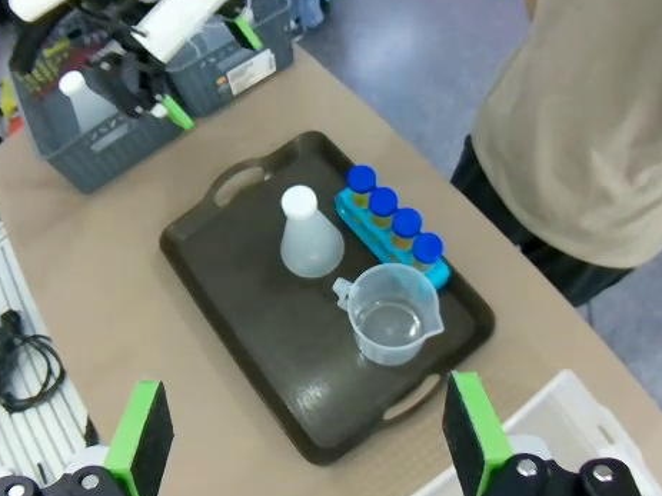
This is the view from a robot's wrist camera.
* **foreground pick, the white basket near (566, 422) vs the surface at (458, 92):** the white basket near (566, 422)
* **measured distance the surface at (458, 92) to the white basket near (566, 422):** 160.7 cm
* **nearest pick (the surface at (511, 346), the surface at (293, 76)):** the surface at (511, 346)
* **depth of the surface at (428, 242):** 56.3 cm
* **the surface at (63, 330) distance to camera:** 68.7 cm
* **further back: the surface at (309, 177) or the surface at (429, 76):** the surface at (429, 76)
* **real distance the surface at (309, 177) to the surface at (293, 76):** 20.5 cm
